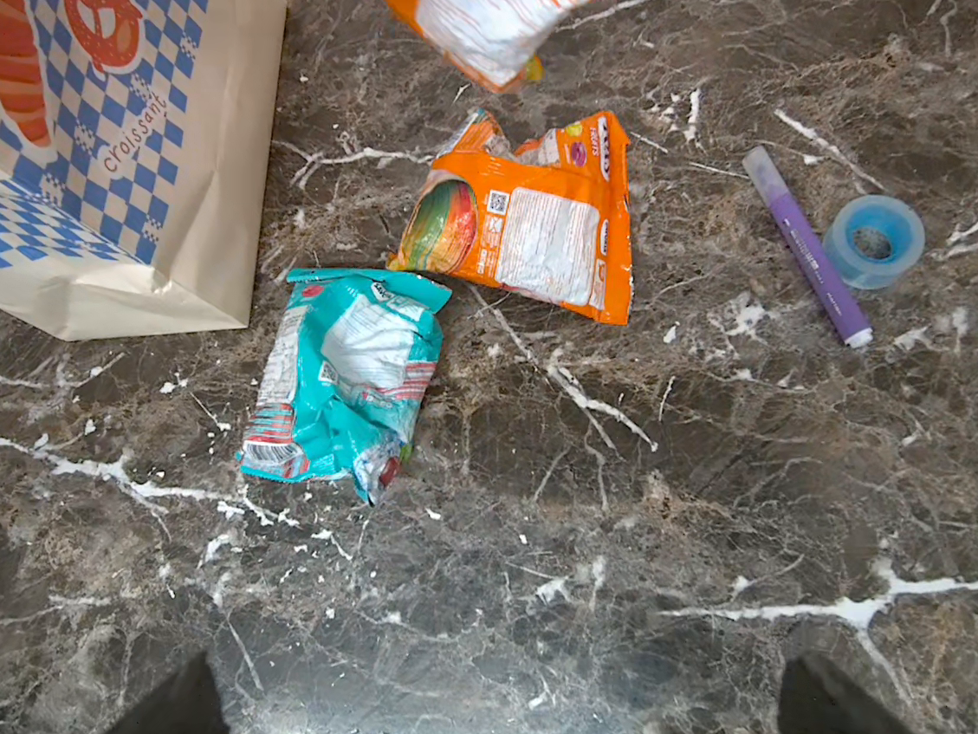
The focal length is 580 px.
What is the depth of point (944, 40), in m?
0.39
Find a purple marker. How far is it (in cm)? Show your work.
Pixel: (807, 250)
Edge pixels: (750, 151), (863, 345)
Apparent size = √((863 − 750)² + (345 − 151)²) = 225 px
Real size ≈ 13.3 cm
Depth = focal length × real size / apparent size = 580 × 13.3 / 225 = 34.3 cm
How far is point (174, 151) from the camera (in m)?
0.36
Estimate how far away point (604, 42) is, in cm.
43.6
